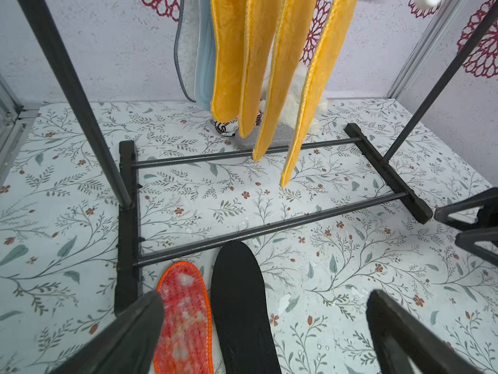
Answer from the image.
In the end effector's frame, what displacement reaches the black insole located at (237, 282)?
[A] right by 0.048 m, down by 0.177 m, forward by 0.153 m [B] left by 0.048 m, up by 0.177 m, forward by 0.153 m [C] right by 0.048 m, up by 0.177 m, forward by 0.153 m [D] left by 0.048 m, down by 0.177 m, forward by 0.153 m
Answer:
D
